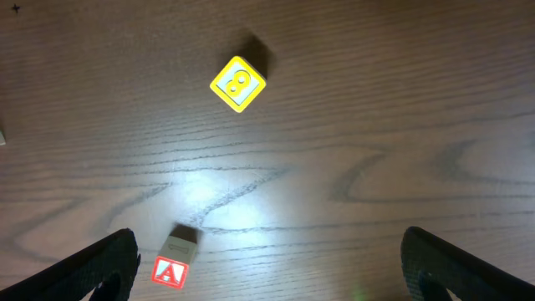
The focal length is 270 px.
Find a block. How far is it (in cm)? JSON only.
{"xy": [238, 84], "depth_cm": 19.1}
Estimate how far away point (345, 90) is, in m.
0.222
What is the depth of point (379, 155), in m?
0.238
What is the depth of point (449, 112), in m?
0.225
